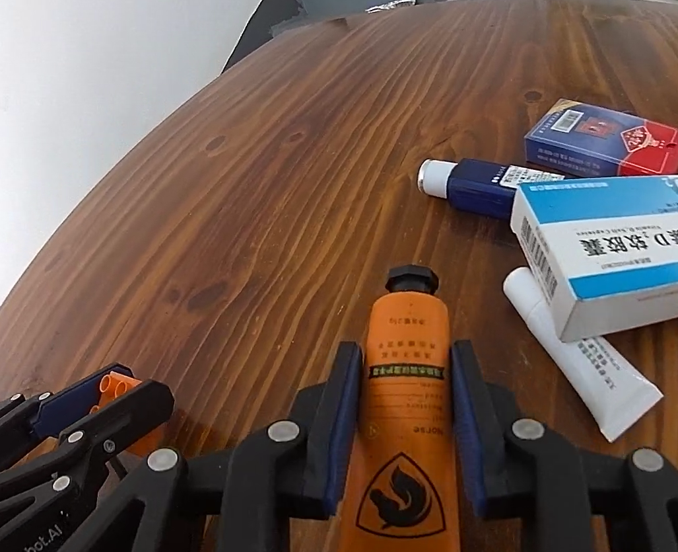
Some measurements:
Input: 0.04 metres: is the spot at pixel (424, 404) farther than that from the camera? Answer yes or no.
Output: Yes
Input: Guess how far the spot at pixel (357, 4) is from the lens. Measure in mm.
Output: It's about 1445 millimetres away.
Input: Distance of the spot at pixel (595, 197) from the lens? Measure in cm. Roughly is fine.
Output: The depth is 14 centimetres.
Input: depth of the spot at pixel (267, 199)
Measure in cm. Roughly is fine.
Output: It's about 28 centimetres away.
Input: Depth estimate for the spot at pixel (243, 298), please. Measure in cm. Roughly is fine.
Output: Somewhere near 22 centimetres.
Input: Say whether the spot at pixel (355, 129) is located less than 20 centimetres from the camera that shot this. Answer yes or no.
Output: No
